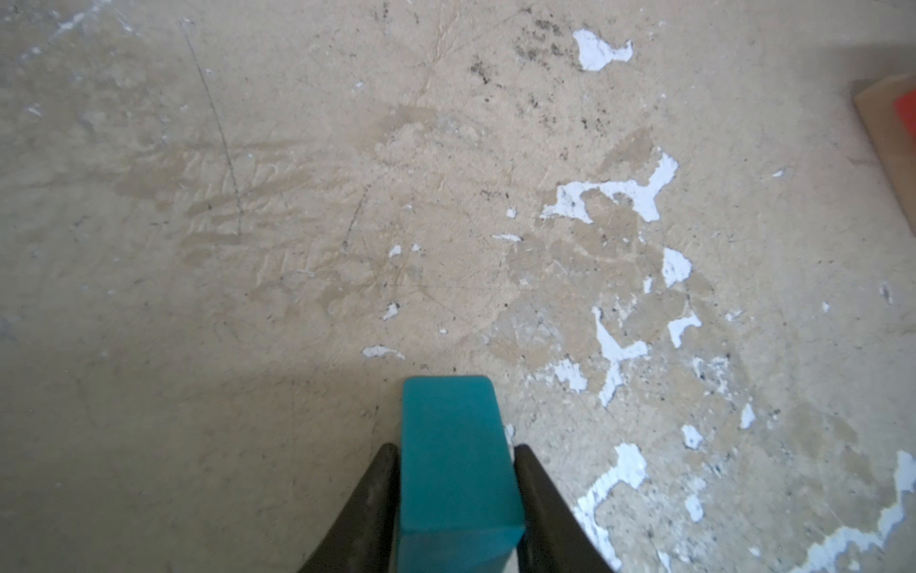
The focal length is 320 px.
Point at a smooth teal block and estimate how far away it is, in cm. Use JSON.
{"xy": [463, 514], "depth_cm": 7.4}
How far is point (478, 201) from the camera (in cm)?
12.2
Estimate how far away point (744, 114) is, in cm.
15.5
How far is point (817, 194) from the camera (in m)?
0.153
